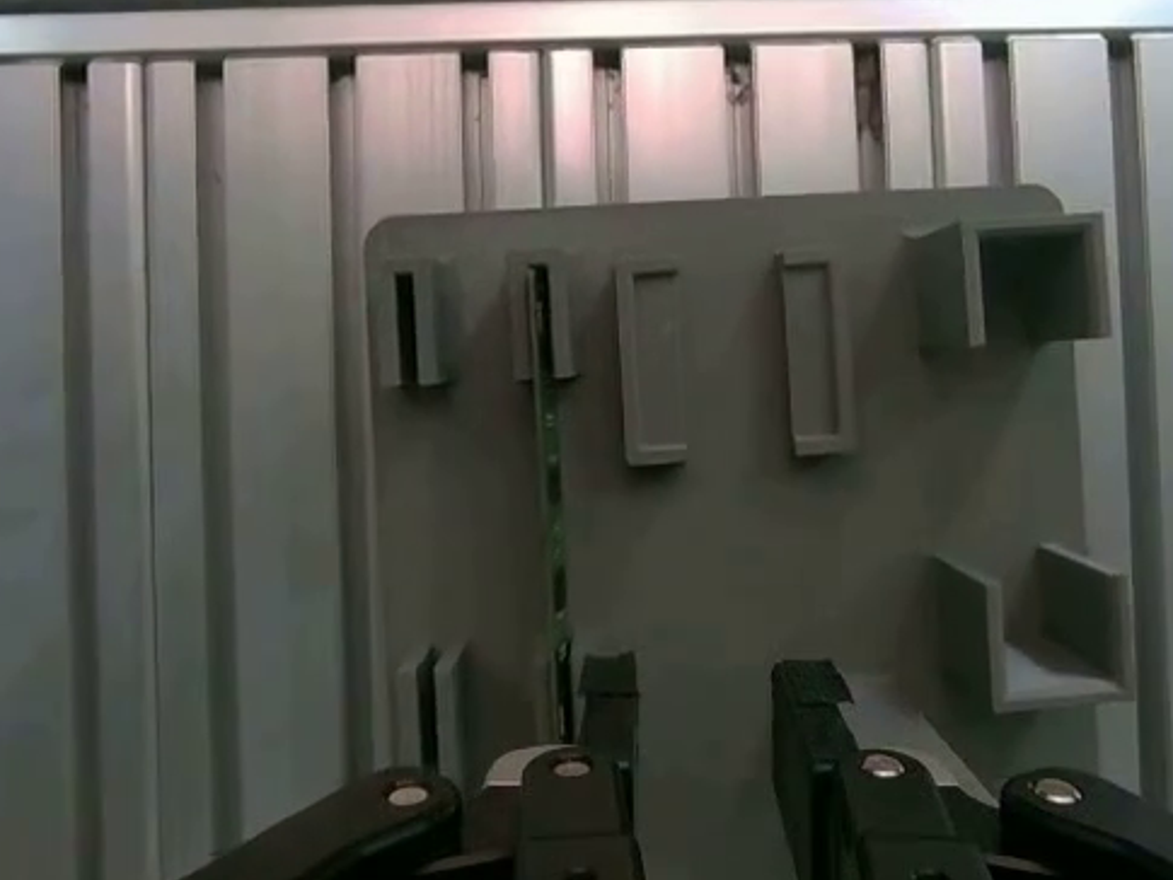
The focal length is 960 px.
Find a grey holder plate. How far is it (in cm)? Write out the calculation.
Location: (823, 412)
Edges: (380, 564), (1082, 527)
Size in pixels = √((1082 − 380)² + (564 − 527)²) = 703 px
Real size ≈ 20.6 cm
Depth = focal length × real size ÷ size in pixels = 960 × 20.6 ÷ 703 = 28.1 cm
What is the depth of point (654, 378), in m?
0.270
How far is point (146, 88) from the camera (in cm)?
28.6
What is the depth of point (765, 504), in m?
0.279
